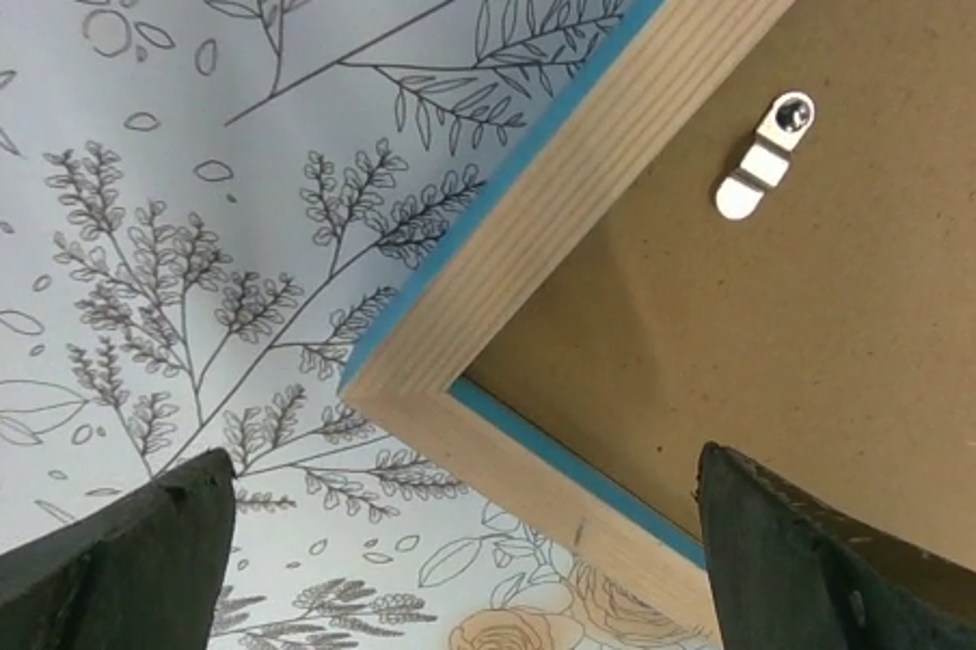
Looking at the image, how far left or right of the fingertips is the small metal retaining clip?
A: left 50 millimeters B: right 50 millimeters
B
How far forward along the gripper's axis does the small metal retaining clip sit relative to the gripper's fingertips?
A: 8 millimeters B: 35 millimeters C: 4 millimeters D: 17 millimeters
B
